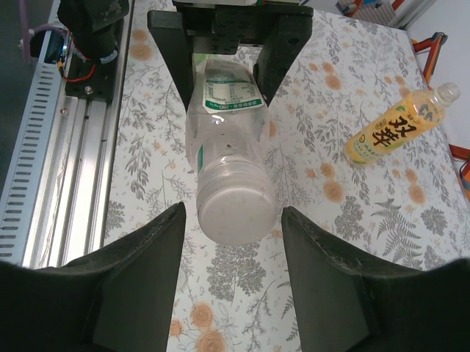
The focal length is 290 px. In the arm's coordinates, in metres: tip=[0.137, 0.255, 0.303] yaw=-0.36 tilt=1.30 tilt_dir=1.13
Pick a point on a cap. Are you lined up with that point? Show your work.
Cap: pixel (235, 214)
Going straight down, the gripper lands at: (233, 211)
Error right in the picture ≈ -0.001 m
Error up in the picture ≈ -0.004 m
Picture right, in the arm's axes = (cos(yaw), sin(yaw)) = (cos(-0.36), sin(-0.36)) = (0.936, -0.352)
Picture up, in the arm's axes = (-sin(yaw), cos(yaw)) = (0.352, 0.936)
Move = error right · picture right + error up · picture up = -0.001 · (0.936, -0.352) + (-0.004) · (0.352, 0.936) = (-0.002, -0.003) m
New position = tip + move = (0.137, 0.255) + (-0.002, -0.003) = (0.135, 0.252) m
Distance to move = √((-0.002)² + (-0.003)²) = 0.004 m
Lined up (within 0.02 m)? 0.004 < 0.02, so yes
